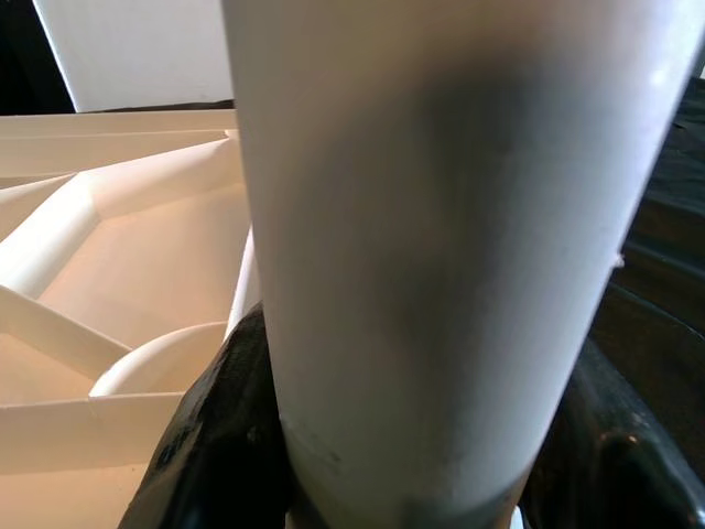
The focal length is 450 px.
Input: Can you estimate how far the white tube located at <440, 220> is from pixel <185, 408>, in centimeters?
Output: 4.4
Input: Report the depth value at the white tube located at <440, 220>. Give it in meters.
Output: 0.047
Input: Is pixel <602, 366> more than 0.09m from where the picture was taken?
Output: No
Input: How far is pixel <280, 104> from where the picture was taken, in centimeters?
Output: 4.7
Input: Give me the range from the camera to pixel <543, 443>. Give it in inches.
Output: 2.4
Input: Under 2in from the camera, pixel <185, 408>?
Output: No
